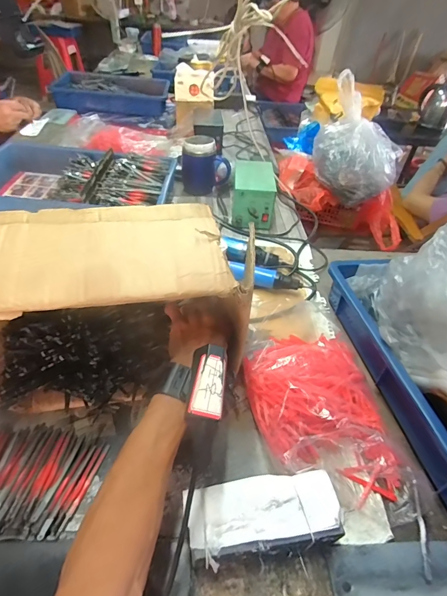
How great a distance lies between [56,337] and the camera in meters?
0.424

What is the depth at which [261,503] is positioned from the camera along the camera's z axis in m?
0.353

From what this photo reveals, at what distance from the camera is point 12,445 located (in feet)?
1.341

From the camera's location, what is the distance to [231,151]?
3.775 ft

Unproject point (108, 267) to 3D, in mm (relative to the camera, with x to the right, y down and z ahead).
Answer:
(-110, -29, 332)

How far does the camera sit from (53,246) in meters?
0.343

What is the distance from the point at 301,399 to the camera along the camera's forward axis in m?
0.437

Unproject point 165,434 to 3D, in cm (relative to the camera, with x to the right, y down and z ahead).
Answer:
(-5.1, 11.9, 30.4)

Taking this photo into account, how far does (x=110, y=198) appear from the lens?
0.692m

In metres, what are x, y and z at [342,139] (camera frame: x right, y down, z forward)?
(0.301, -0.401, 0.891)

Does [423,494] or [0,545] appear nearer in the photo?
[0,545]

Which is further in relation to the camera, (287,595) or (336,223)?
(336,223)

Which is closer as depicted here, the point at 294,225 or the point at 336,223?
the point at 294,225

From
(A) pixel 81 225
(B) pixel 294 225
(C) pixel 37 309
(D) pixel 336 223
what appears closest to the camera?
(C) pixel 37 309

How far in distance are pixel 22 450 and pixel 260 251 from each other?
20.09 inches

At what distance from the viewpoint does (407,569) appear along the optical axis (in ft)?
1.172

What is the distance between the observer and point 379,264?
0.626 metres

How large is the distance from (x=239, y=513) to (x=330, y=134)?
0.899m

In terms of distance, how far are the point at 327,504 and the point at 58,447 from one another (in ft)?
1.018

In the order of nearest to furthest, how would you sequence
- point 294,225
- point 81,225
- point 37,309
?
point 37,309, point 81,225, point 294,225

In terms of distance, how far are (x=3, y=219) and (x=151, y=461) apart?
29.1 cm

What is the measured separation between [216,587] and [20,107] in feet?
3.959
